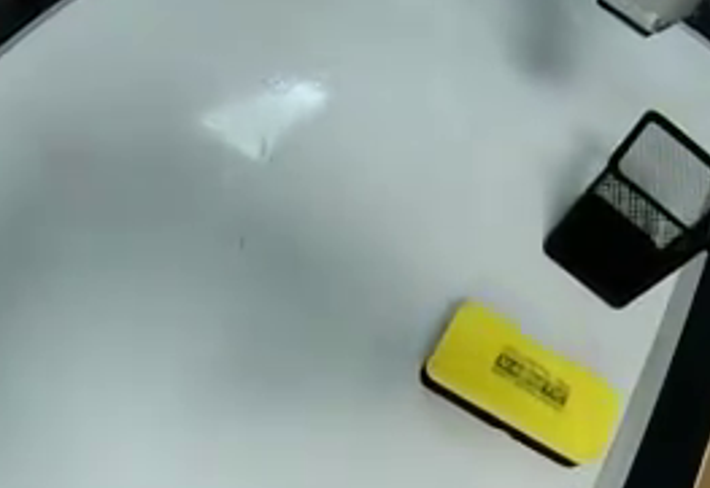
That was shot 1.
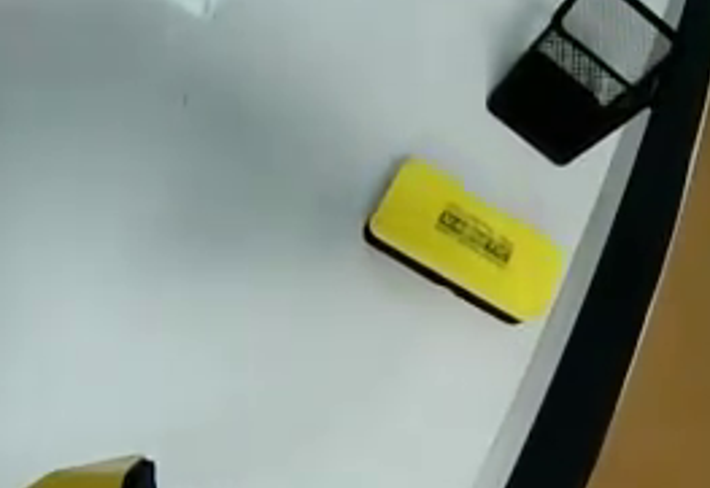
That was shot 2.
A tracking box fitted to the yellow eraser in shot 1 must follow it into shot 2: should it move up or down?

up

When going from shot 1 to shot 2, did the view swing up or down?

down

